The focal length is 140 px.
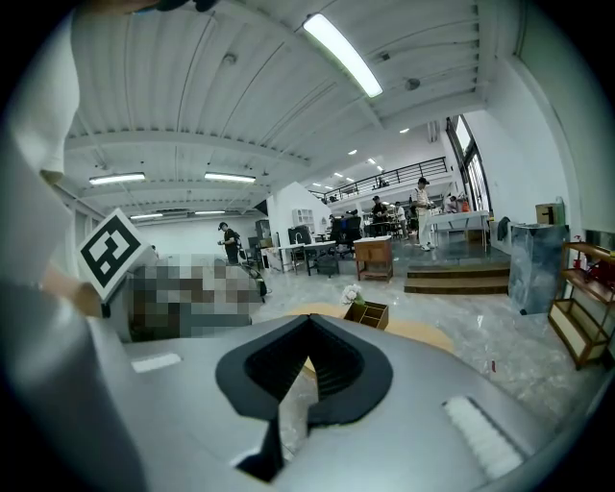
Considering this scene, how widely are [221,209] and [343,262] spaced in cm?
458.5

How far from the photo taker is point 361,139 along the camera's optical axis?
2.293m

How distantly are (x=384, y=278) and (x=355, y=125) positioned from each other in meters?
2.765

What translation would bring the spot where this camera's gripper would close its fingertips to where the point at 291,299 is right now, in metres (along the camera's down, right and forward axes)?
(0.843, -0.288, 2.154)

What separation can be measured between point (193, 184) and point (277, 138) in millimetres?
2502

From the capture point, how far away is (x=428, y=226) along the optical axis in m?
2.493

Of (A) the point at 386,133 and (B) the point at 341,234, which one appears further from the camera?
(B) the point at 341,234

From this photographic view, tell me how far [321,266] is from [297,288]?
988 mm

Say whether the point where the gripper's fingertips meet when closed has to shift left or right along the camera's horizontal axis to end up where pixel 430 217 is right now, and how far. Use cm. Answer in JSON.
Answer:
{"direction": "right", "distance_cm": 233.1}

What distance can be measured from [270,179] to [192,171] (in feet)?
6.822

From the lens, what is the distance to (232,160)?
2671 mm

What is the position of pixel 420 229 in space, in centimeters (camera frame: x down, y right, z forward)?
(-33.0, 240.1, 269.0)

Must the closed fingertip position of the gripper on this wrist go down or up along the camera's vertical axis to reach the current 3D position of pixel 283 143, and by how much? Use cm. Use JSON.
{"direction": "up", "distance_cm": 202.0}

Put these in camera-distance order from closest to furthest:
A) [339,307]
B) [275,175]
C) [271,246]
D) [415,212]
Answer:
[339,307], [415,212], [275,175], [271,246]

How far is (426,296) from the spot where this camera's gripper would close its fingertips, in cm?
210.6

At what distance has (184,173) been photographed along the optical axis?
98.80 inches

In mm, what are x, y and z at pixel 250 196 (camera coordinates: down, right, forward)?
(-1701, -2110, 4787)

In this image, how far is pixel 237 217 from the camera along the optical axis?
17.393 ft

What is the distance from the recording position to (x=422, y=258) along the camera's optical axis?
230.3 cm

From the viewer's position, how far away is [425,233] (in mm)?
2647

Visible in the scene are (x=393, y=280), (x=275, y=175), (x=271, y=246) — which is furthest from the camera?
(x=271, y=246)

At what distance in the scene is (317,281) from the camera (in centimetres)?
303.2

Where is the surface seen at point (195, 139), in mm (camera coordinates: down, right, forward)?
(-1589, -1734, 1565)

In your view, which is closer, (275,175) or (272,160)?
(272,160)

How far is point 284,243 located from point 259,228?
4.880ft

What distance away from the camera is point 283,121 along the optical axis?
6.205ft

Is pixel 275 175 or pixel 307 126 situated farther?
pixel 275 175
